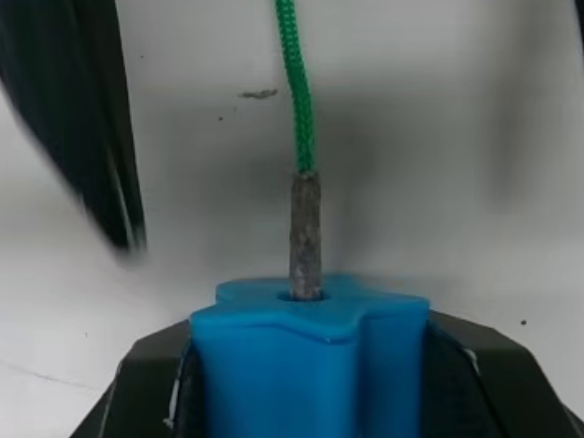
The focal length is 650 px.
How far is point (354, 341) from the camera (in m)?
0.08
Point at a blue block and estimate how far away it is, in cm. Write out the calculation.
Location: (313, 382)
Endpoints: (206, 402), (418, 414)
Apparent size = √((418 - 206)² + (414 - 402)²) = 212 px
Real size ≈ 2.8 cm
Distance from the camera = focal length × real size / apparent size = 650 × 2.8 / 212 = 8.6 cm
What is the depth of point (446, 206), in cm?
10.6
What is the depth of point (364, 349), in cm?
8.2
